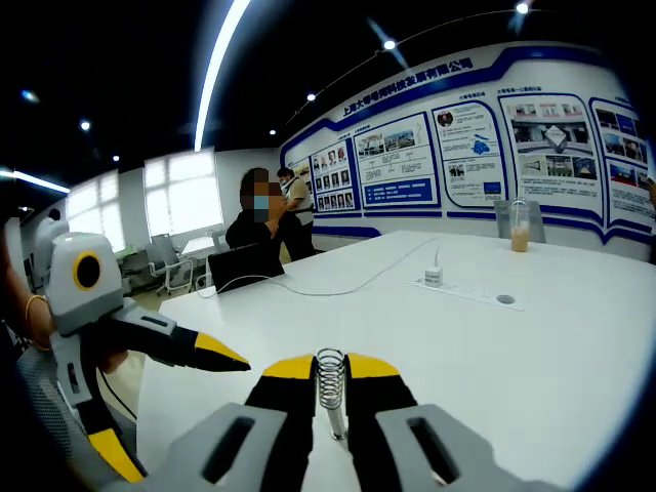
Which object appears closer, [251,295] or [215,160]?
[251,295]

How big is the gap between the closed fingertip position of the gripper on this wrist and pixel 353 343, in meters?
0.188

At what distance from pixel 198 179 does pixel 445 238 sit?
181.44 inches

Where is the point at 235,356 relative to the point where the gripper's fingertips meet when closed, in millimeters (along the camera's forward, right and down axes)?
(43, -93, 33)

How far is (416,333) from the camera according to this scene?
292mm

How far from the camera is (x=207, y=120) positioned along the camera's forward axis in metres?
2.936

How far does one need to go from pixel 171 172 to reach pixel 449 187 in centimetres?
485.7

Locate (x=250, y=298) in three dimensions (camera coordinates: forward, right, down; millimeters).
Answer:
(508, -204, 115)

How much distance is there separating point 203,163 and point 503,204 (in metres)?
4.953

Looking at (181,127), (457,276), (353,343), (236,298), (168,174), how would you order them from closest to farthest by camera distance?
(353,343) → (457,276) → (236,298) → (181,127) → (168,174)

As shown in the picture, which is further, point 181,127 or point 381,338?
point 181,127

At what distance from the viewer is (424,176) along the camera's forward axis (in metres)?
2.083

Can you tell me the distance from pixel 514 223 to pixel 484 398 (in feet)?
2.139

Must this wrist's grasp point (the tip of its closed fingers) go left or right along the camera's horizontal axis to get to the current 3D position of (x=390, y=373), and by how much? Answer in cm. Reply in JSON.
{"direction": "right", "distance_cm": 2.1}

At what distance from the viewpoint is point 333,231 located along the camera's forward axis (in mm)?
3724

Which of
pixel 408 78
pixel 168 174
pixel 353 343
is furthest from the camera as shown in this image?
pixel 168 174

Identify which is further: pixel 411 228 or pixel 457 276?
pixel 411 228

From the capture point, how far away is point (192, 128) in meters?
2.974

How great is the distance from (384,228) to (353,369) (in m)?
2.819

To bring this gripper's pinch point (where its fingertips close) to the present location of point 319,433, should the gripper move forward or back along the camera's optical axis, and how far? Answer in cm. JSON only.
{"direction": "forward", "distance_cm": 2.8}

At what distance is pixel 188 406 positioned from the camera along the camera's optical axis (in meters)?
0.171

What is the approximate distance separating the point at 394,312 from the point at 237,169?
4.785 metres

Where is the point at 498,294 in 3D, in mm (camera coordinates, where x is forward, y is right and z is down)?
(335, 338, 84)

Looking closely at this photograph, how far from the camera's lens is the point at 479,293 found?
361 mm

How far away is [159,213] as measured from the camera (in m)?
3.340

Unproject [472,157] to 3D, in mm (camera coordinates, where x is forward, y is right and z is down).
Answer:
(1575, 1328, -909)

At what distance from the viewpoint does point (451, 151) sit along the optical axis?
1730 millimetres
